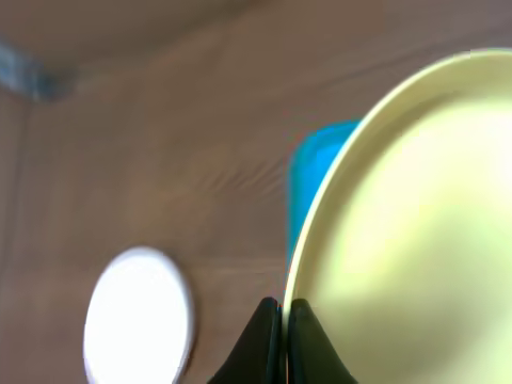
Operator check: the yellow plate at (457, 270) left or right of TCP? Right, that's it.
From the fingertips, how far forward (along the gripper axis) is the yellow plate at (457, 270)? 3.3 centimetres or so.
